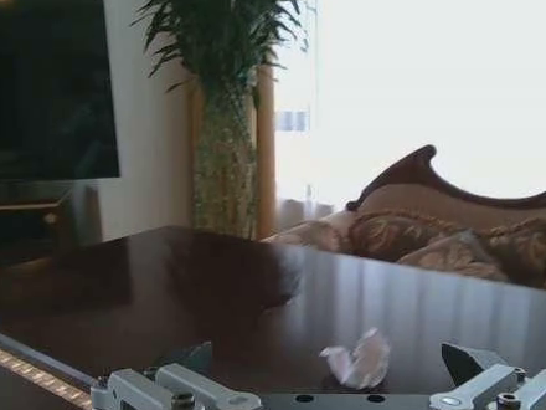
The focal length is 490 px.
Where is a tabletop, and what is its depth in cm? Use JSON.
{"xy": [161, 300], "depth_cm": 62.1}
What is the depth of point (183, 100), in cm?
300.4
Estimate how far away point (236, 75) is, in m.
2.134
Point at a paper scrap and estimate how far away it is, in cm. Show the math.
Pixel: (360, 358)
Endpoints: (332, 375), (390, 351)
Size in pixels = sqrt((390 - 332)^2 + (375 - 351)^2) = 63 px
Physical size: about 5.6 cm
Distance = focal length * physical size / size in pixels = 490 * 5.6 / 63 = 43.6 cm
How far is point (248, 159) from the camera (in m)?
2.310
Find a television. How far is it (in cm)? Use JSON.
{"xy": [13, 62], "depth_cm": 213.8}
